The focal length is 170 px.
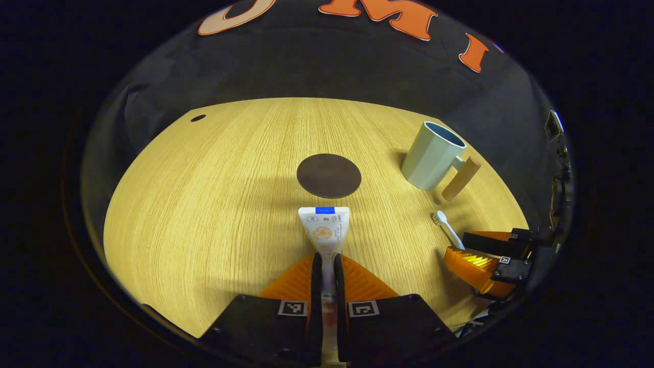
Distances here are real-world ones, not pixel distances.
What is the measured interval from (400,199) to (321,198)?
111 millimetres

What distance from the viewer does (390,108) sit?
18.80 inches

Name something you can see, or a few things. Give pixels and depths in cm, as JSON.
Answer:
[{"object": "coaster", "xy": [328, 175], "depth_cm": 22.1}, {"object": "toothpaste", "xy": [325, 228], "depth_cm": 12.8}]

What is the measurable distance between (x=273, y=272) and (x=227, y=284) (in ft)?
0.178

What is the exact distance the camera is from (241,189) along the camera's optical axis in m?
0.190

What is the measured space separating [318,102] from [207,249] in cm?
46.0

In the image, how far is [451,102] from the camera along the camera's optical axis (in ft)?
1.396

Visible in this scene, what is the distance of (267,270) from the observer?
5.18 inches

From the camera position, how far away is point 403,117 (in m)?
0.438

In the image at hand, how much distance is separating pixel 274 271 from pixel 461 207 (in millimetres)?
305

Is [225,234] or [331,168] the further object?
[331,168]

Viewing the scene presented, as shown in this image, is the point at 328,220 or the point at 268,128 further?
the point at 268,128

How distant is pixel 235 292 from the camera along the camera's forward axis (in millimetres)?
108

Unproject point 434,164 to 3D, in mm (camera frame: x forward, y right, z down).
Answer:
(190, 149, -37)

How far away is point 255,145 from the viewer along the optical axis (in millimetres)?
251

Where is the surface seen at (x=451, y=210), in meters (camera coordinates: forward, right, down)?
(0.208, 0.203, 0.040)

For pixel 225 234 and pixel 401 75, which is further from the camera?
pixel 401 75

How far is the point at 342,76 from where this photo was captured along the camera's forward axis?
0.376m
